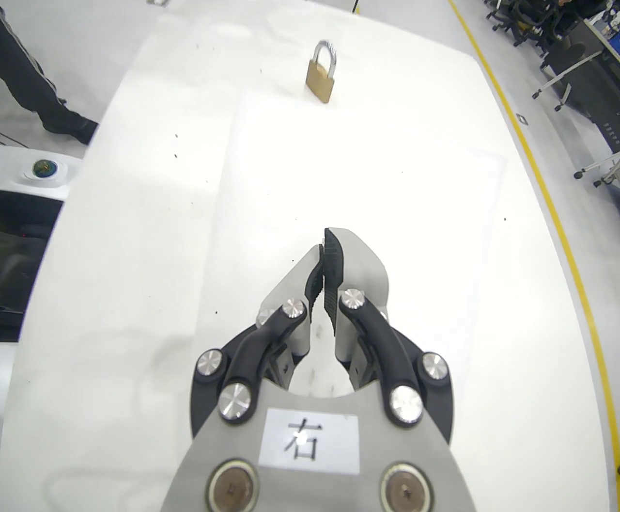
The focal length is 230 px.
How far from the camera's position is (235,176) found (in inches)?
9.33

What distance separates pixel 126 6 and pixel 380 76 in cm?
201.2

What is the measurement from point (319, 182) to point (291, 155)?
46mm

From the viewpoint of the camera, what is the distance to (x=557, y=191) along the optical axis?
1.715m

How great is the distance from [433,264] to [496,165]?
227 mm

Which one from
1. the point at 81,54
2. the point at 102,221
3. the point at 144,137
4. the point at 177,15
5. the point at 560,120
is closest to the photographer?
the point at 102,221

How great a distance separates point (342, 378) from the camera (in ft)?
0.615

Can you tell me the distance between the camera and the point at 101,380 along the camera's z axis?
0.150 metres

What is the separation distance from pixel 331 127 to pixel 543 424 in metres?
0.406

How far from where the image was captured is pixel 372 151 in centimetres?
29.6

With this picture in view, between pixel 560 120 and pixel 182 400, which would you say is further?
pixel 560 120

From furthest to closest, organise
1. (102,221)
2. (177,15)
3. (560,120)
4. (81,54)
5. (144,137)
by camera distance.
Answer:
(560,120)
(81,54)
(177,15)
(144,137)
(102,221)

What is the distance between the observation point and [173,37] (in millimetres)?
299

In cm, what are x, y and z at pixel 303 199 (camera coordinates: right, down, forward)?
(-1.1, -4.5, 24.5)

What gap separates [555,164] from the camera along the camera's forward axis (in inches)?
73.49

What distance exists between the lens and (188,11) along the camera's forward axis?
328 mm

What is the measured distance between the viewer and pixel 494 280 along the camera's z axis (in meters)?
0.264

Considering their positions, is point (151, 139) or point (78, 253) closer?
point (78, 253)

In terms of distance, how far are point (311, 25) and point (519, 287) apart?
1.648ft

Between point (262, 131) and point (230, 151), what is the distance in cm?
4.7

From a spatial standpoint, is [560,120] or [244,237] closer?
[244,237]

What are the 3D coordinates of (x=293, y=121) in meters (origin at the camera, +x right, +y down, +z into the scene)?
(-0.026, -0.148, 0.284)

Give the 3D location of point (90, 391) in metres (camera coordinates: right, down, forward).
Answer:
(-0.161, 0.108, 0.146)
